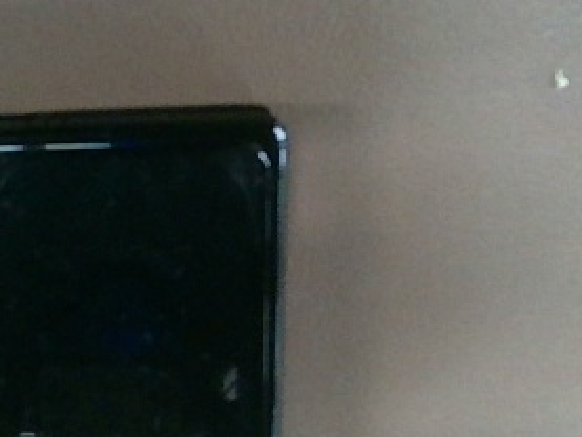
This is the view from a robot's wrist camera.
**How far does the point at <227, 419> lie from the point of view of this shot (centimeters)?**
Its depth is about 11.9 cm.

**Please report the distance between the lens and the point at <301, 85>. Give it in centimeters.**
11.5 cm from the camera.

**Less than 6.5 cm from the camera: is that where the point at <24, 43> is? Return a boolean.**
False

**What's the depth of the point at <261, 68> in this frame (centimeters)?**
It's about 11.3 cm away.

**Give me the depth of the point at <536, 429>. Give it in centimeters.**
I'd estimate 14.2 cm.

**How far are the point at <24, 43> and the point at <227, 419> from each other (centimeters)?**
About 6.1 cm, straight-line.

